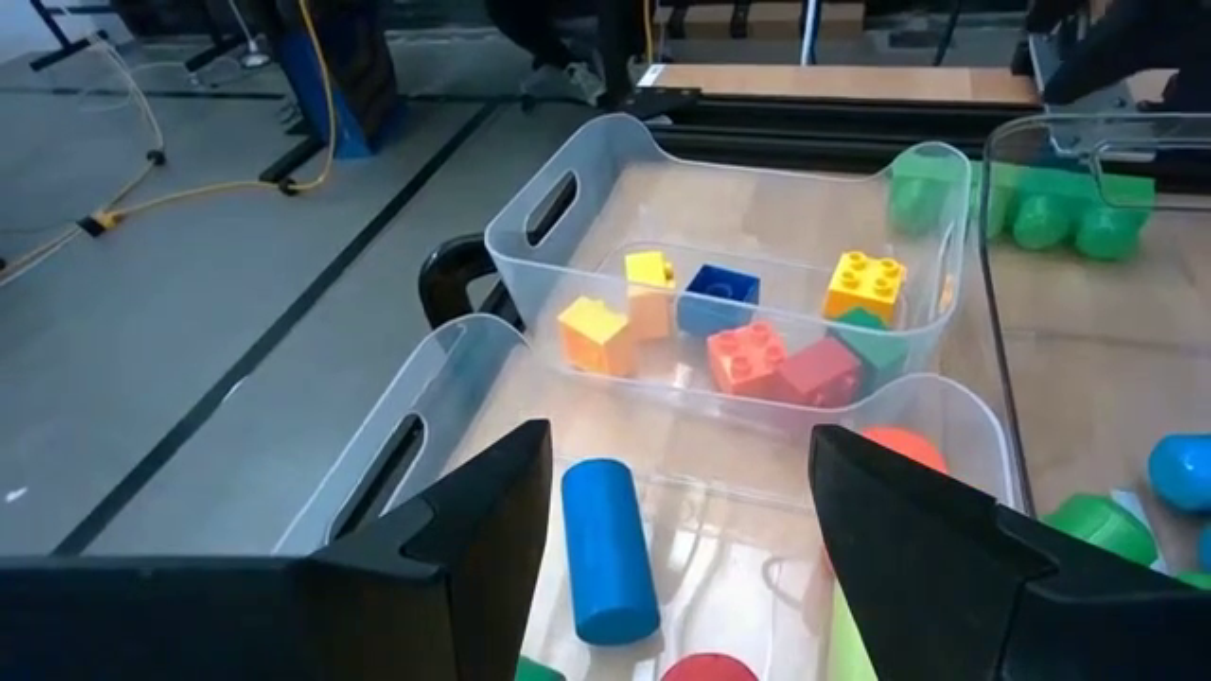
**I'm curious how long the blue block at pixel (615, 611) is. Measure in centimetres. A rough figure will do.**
about 7 cm

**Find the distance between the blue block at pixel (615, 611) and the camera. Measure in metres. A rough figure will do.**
about 0.21 m

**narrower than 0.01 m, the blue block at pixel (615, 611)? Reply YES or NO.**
NO

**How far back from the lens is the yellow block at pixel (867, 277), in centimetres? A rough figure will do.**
about 31 cm

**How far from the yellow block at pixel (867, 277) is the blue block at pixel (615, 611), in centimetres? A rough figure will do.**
about 21 cm

